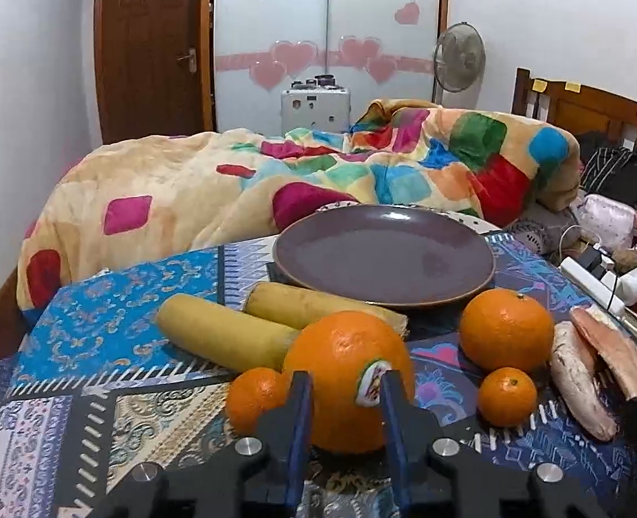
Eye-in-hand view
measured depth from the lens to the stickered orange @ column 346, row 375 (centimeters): 12.6
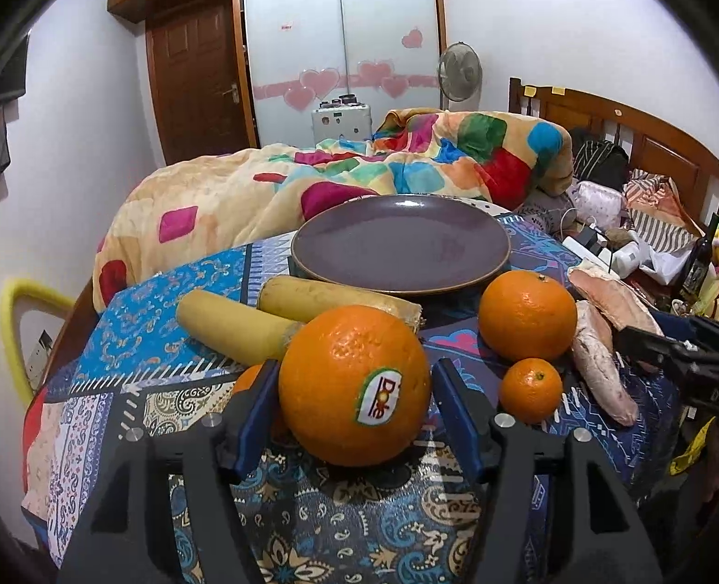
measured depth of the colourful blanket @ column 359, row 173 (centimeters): 57.7
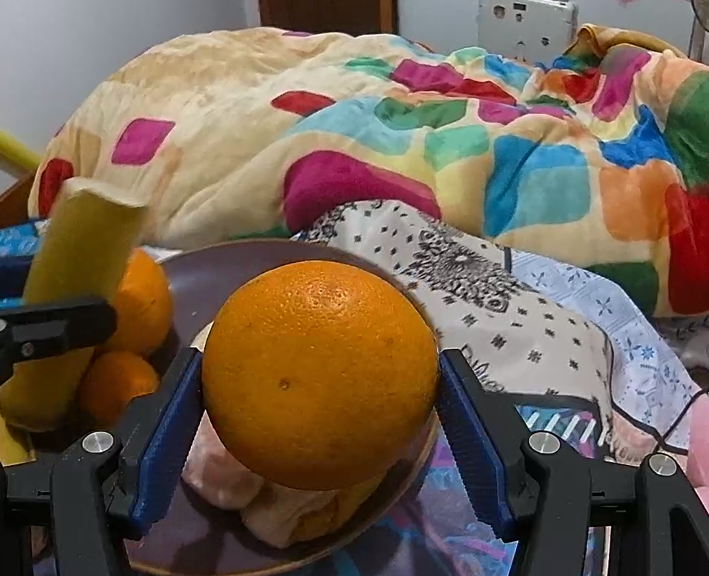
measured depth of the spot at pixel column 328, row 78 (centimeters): 65.4
